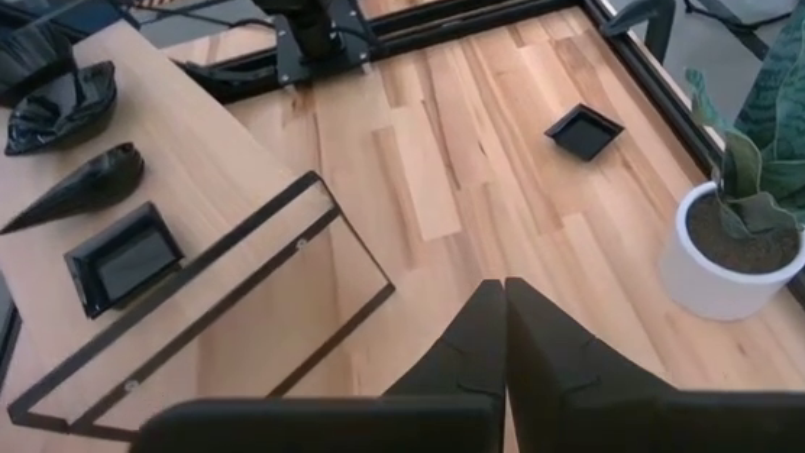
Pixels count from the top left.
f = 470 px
### Quick check: the small square plate at (584, 130) wider than 0.02 m? Yes or no?
yes

### Say how far the potted plant at (715, 268) is from the glossy black dish at (131, 256). No need to be exact.
about 0.41 m

